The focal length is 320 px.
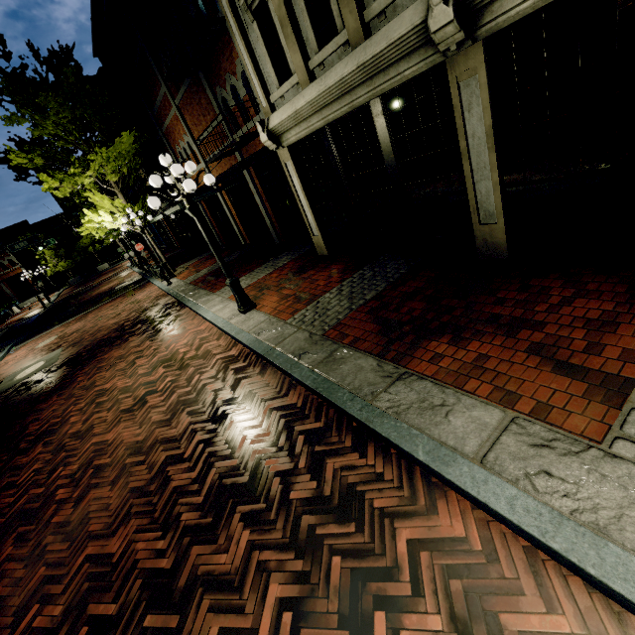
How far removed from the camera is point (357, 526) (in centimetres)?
269

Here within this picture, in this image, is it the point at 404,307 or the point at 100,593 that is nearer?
the point at 100,593

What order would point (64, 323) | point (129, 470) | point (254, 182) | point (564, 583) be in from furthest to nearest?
point (64, 323) > point (254, 182) > point (129, 470) > point (564, 583)

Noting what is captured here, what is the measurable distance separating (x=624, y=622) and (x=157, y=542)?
3.76 meters

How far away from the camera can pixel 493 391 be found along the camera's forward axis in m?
3.18

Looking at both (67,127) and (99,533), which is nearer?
(99,533)

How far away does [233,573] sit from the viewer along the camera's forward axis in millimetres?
2740

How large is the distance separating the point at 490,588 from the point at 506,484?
2.20 ft

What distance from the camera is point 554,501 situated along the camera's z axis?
2.20m

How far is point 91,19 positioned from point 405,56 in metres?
19.2

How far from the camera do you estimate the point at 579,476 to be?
2.26 meters

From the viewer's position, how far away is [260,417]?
4.40 m

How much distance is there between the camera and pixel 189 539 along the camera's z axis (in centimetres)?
319

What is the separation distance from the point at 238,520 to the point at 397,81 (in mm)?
6272

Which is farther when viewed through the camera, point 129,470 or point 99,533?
point 129,470

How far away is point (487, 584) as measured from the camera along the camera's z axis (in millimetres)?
2072

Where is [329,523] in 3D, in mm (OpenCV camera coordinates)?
(109, 1815, 2799)

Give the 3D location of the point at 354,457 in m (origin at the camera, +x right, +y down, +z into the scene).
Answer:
(0.38, 1.44, 3.27)

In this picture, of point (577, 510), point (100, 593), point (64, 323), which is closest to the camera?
point (577, 510)

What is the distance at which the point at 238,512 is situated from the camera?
10.6 ft

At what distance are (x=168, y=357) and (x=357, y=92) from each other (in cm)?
679

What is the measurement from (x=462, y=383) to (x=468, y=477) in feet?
3.62

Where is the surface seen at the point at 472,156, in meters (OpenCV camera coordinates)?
(2.36, -2.45, 4.82)
